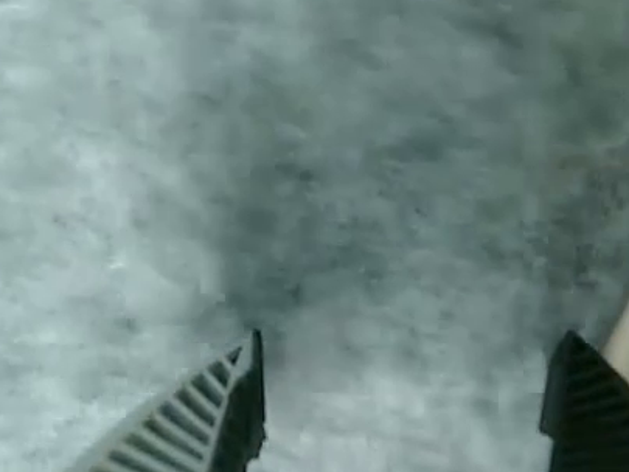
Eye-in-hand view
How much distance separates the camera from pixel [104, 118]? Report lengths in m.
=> approx. 0.121 m
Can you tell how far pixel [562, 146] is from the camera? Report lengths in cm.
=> approx. 12.0 cm
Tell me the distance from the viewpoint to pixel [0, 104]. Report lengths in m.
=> approx. 0.120 m
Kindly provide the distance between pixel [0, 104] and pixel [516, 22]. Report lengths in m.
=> approx. 0.086 m
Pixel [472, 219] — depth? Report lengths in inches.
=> approx. 5.0 in
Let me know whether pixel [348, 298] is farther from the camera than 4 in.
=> yes
